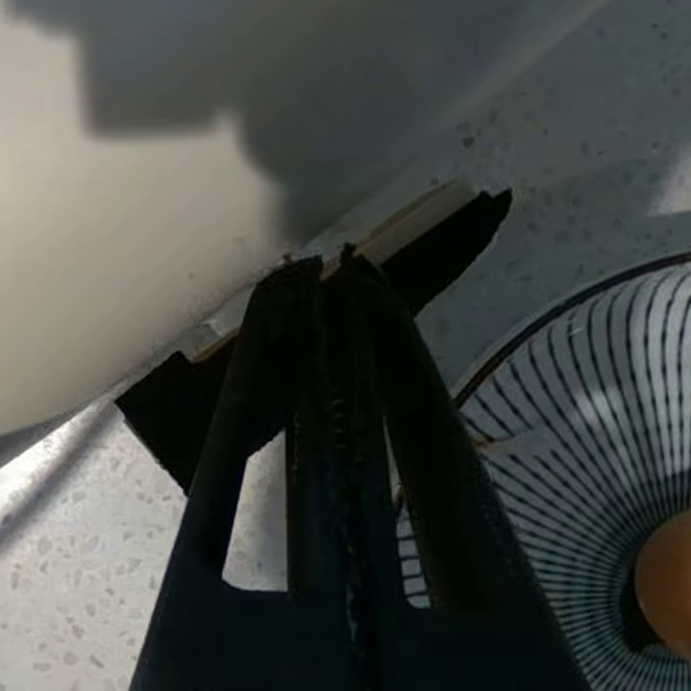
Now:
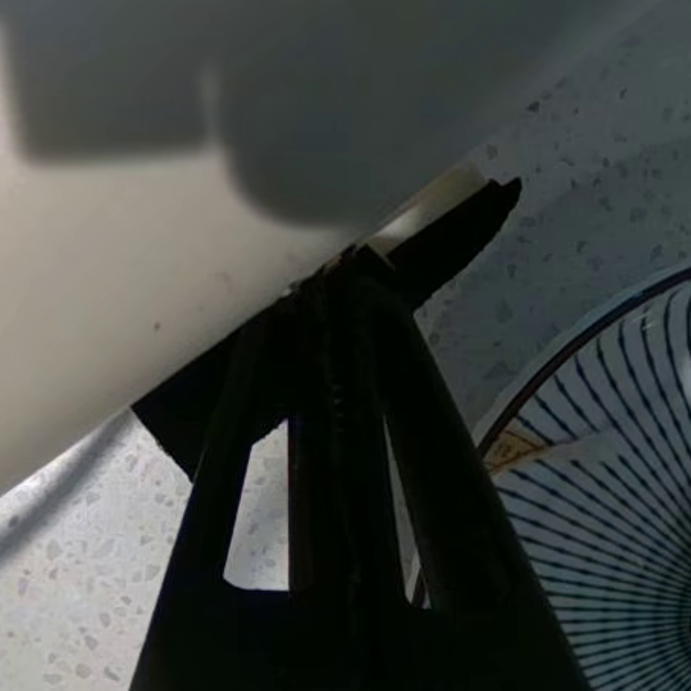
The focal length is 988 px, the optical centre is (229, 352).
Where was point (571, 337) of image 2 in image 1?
[505, 342]
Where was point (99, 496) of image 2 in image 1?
[85, 495]
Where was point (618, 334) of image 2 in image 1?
[547, 340]
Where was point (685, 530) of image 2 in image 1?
[611, 516]
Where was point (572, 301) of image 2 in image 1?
[507, 313]
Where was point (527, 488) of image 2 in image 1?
hidden
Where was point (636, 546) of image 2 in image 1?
[569, 532]
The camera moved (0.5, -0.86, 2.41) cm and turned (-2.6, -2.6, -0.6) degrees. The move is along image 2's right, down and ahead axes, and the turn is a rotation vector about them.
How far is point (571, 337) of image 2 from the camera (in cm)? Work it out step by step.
In image 1: (505, 342)
Lens distortion: small
Without the rotation = (505, 342) rotated by (2.6, 2.6, 0.6) degrees = (555, 300)
Parallax in y = 300 − 337 = -37 px
Pixels from centre = 300 − 352 = -52 px
Depth = (focal length × move down − pixels from centre × move ahead) ÷ parallax = (988 × (-0.86) − (-52) × 2.41) ÷ (-37) = (-849.68 − (-125.32)) ÷ (-37) = -724.36 ÷ (-37) = 19.6 cm
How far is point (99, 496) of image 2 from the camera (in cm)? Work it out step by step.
In image 1: (85, 495)
Lens distortion: small
Without the rotation = (85, 495) rotated by (2.6, 2.6, 0.6) degrees = (130, 448)
Parallax in y = 448 − 496 = -48 px
Pixels from centre = 448 − 352 = 96 px
Depth = (focal length × move down − pixels from centre × move ahead) ÷ parallax = (988 × (-0.86) − 96 × 2.41) ÷ (-48) = (-849.68 − 231.36) ÷ (-48) = -1081.04 ÷ (-48) = 22.5 cm
